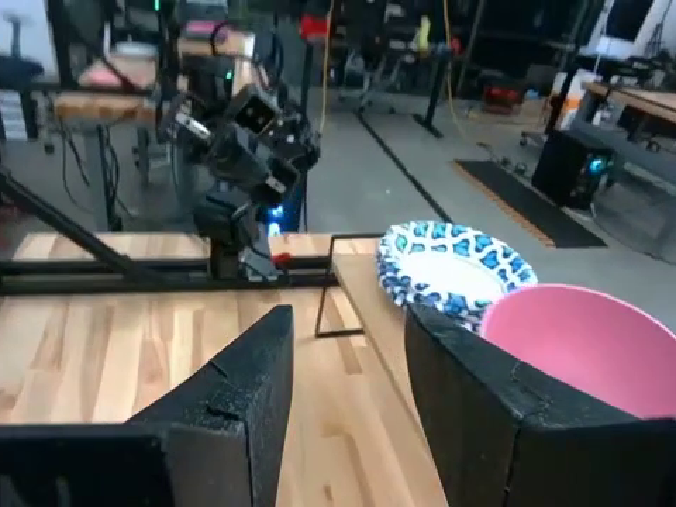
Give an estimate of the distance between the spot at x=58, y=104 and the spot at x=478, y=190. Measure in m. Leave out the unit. 2.859
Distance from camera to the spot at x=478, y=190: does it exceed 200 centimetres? Yes
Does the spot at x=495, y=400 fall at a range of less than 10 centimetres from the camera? Yes
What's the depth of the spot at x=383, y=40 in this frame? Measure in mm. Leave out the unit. 4762
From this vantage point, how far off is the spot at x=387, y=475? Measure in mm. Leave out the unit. 528
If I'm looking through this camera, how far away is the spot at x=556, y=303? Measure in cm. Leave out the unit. 39.5
